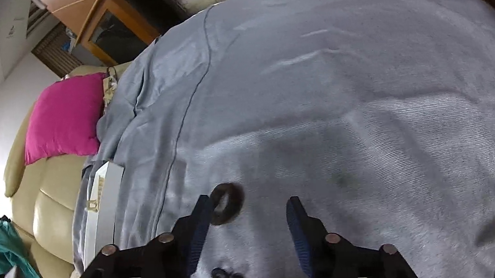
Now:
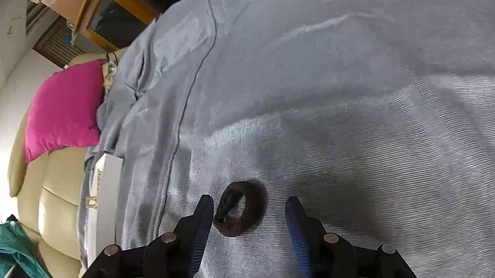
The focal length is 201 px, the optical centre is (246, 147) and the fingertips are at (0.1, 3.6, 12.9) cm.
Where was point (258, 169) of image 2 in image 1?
[242, 177]
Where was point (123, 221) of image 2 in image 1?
[123, 223]
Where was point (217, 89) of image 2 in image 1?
[210, 110]
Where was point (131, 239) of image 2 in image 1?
[130, 238]
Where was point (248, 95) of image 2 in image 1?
[235, 117]
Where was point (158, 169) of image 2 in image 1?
[158, 176]
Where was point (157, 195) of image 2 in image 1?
[156, 198]
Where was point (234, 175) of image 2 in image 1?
[223, 181]
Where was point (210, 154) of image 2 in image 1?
[203, 164]
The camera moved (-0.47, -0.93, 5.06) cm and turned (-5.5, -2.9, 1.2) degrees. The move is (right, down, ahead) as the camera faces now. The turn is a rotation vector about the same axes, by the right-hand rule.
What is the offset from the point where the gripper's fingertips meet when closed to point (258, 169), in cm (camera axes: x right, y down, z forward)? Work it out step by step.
Same point in image 1: (242, 177)
Lens distortion: too large to triangulate
Depth by eye ≈ 16.5 cm
Right of the camera = (x − centre x) × depth / focal length = (258 − 246) × 16.5 / 201 = 1.0 cm
Down from the camera = (y − centre y) × depth / focal length = (169 − 147) × 16.5 / 201 = 1.8 cm
From the fingertips = (right, down, depth) − fingertips = (1.0, 1.8, 16.5) − (0.1, 3.6, 12.9) = (0.9, -1.8, 3.6) cm
Between the fingers? no
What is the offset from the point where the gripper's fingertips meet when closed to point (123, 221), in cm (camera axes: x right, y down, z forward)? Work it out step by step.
Same point in image 1: (123, 223)
Lens distortion: too large to triangulate
Depth by eye ≈ 27.6 cm
Right of the camera ≈ -20.8 cm
Down from the camera ≈ 12.5 cm
From the fingertips = (right, down, depth) − fingertips = (-20.8, 12.5, 27.6) − (0.1, 3.6, 12.9) = (-20.9, 8.9, 14.7) cm
Between the fingers? no
